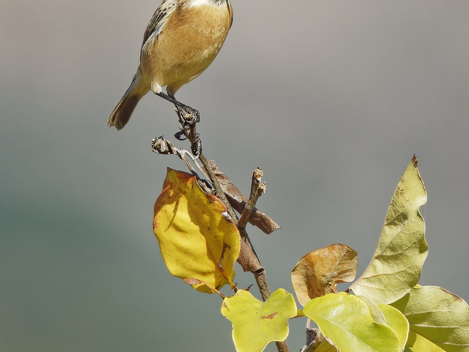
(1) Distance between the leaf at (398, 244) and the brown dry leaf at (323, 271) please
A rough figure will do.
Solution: About 5 centimeters.
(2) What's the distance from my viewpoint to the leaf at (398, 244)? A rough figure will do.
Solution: About 51 centimeters.
